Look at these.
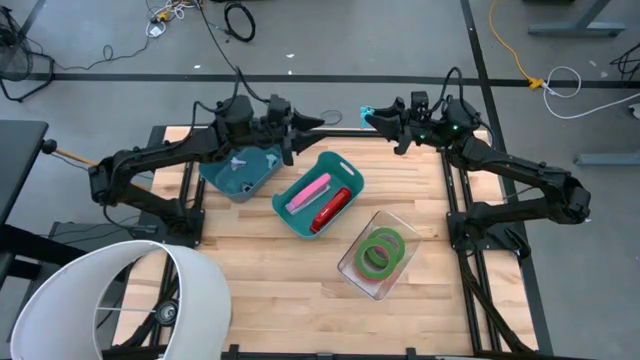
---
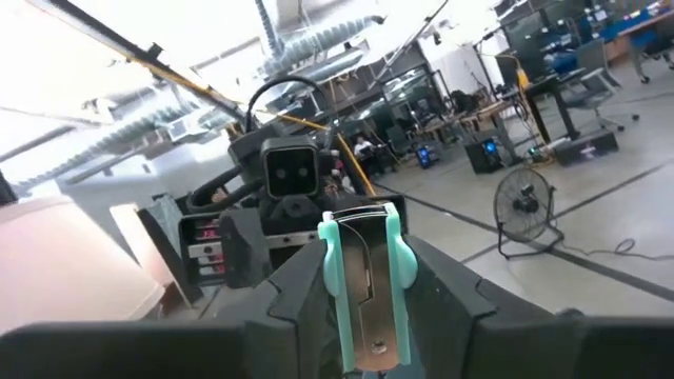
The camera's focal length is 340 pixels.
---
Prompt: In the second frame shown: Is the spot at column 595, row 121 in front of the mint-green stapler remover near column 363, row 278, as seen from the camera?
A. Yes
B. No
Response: B

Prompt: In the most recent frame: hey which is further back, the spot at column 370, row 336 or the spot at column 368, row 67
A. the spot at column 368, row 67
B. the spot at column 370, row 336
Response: A

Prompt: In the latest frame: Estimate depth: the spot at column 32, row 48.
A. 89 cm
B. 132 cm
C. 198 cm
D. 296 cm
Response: D

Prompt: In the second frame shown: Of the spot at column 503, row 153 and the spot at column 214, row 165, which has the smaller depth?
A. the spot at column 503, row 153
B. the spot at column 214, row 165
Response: A

